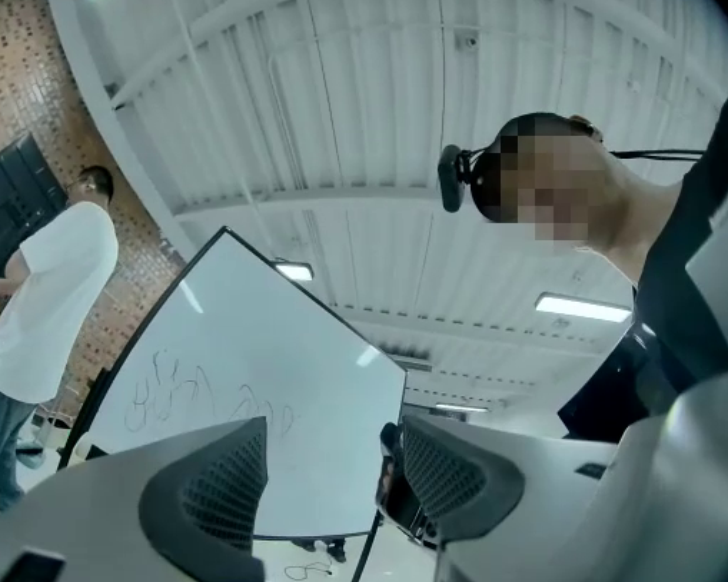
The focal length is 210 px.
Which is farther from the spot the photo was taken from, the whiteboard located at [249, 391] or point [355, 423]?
The more distant is point [355, 423].
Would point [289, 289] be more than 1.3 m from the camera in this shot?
No
